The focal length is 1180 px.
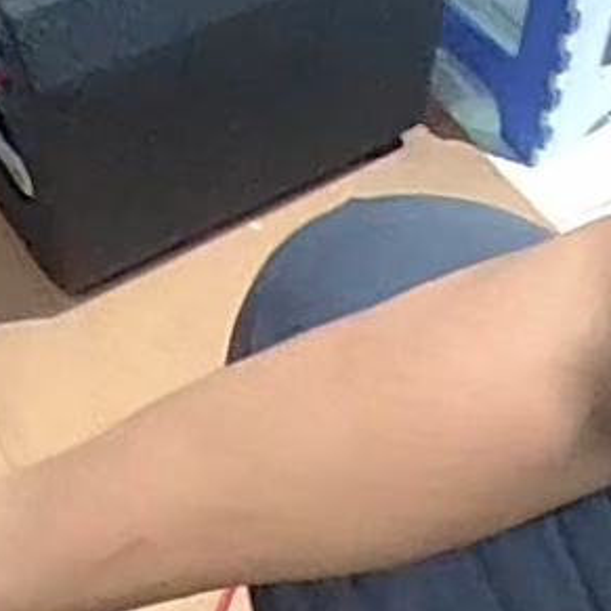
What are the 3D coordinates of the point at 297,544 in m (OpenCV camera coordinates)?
(-0.003, 0.073, 0.363)

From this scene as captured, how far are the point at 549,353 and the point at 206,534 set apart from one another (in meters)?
0.12

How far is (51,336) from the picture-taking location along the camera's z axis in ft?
3.26

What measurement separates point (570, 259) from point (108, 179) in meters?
0.69

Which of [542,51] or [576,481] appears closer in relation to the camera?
[576,481]

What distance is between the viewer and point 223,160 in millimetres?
1019

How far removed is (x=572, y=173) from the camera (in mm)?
1192

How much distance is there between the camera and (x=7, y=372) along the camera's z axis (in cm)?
97.9

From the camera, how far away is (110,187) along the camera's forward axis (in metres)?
0.98

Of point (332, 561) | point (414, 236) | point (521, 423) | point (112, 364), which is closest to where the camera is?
point (521, 423)

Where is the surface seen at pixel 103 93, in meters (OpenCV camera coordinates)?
(-0.155, -0.163, 0.900)

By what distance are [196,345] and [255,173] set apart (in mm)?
164

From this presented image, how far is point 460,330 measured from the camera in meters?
0.33

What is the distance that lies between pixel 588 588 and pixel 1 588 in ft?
0.66

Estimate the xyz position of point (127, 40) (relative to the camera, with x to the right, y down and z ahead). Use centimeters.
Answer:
(-13.2, -19.5, 86.5)

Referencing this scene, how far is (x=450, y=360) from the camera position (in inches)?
12.98

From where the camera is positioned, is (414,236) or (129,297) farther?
(129,297)

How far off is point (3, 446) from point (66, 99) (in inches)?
11.13

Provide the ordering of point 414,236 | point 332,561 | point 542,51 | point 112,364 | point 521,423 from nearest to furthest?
1. point 521,423
2. point 332,561
3. point 414,236
4. point 112,364
5. point 542,51

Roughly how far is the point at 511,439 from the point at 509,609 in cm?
11.2

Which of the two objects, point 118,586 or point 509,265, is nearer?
point 509,265

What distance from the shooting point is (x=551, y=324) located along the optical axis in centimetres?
32.3

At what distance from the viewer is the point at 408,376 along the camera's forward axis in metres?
0.33
